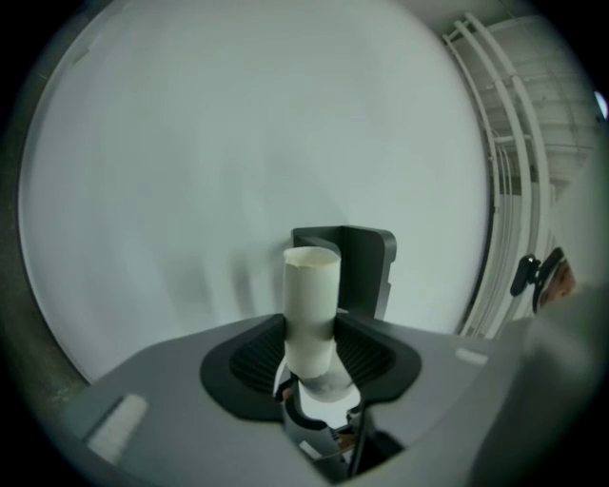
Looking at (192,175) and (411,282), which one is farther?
(411,282)

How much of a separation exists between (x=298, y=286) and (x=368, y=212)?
7.40 inches

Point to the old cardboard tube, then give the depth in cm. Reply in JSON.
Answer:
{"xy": [311, 301], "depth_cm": 8.2}

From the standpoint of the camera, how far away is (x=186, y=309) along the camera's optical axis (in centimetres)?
16.7

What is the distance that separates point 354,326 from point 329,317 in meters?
0.02

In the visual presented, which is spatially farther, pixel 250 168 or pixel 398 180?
pixel 398 180

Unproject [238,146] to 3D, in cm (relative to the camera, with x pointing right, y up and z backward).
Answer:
(-8.8, 12.6, -15.7)

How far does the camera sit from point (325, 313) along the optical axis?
8.6 centimetres

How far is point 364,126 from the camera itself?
0.19 metres

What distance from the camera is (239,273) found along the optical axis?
0.18 metres

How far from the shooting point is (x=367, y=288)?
16.4 centimetres

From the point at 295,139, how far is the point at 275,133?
2.8 cm

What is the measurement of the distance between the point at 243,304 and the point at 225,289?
33 mm

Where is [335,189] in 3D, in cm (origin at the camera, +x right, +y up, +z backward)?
(4.4, 7.8, -19.9)

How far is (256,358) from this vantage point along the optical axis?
60mm

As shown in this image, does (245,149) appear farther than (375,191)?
No

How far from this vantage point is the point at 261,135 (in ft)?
0.53

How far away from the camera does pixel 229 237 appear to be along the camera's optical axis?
0.17 meters
